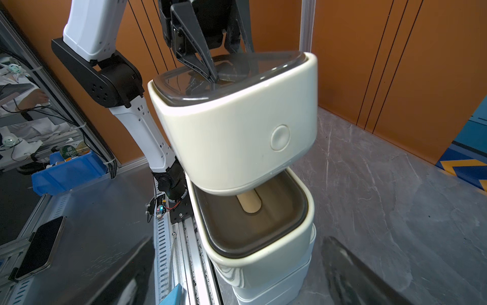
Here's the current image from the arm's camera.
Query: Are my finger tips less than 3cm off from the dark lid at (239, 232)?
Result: no
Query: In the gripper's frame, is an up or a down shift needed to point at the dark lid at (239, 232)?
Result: down
